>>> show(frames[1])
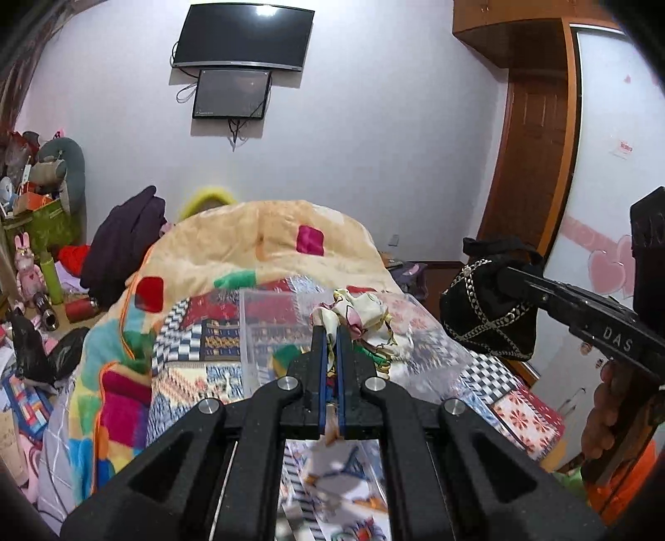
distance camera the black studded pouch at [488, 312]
About 14.9 centimeters
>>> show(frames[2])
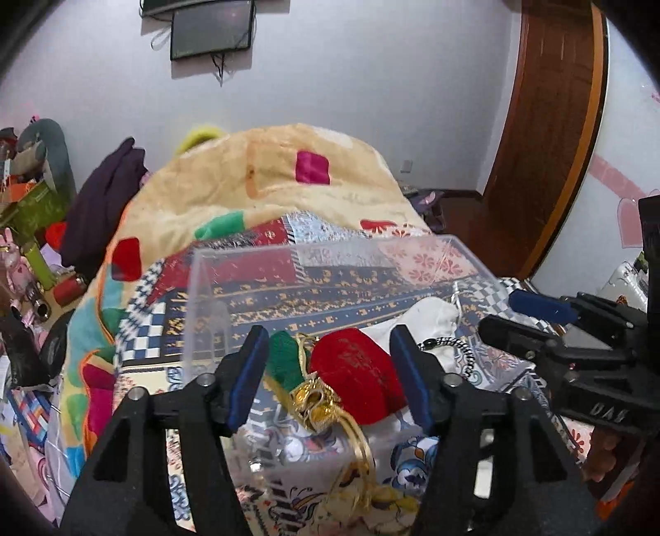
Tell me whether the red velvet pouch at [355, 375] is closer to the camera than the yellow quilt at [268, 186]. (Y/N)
Y
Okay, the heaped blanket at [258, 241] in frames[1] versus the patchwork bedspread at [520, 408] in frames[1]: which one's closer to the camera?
The patchwork bedspread
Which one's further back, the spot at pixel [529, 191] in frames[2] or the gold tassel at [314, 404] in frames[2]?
The spot at pixel [529, 191] in frames[2]
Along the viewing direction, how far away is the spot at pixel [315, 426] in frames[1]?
About 6.6 centimeters
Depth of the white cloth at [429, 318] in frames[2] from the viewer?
About 20.8 centimeters
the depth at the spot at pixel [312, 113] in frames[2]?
About 120.2 centimeters
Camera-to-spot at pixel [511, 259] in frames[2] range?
About 138.2 centimeters
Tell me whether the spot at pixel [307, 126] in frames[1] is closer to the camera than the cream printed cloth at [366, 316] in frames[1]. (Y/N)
N
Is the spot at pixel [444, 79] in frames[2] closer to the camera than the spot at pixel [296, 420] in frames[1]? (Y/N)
N
